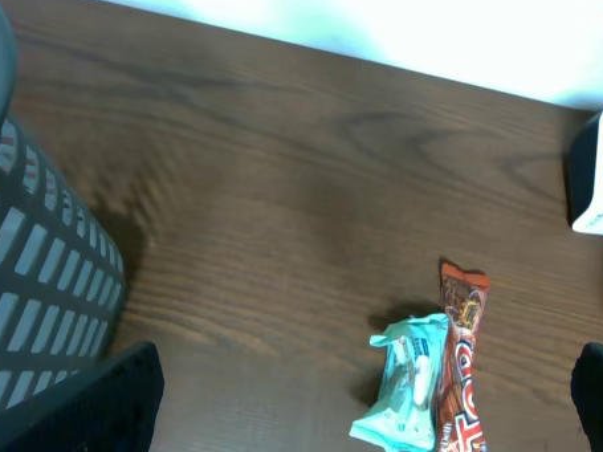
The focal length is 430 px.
The mint-green plastic wipes packet — left of the gripper or not?
a) Yes
b) No
Answer: b
Where's the grey basket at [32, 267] relative to the claw, left or right?
a) right
b) left
Answer: b
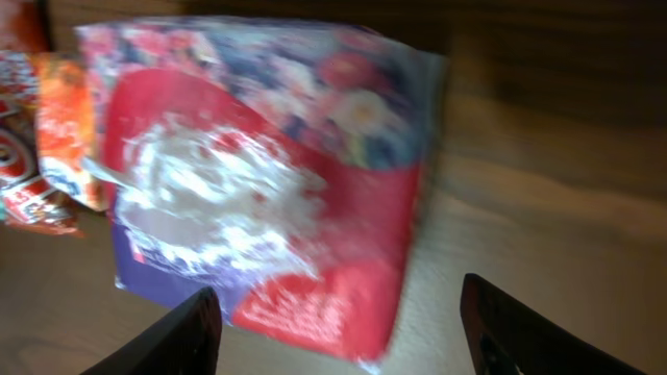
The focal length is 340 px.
The packet at [66, 123] — left of the gripper or not?
a) Yes
b) No
Answer: a
Where's the bag at [265, 114] relative to the claw, left or right?
a) left
b) right
Answer: a
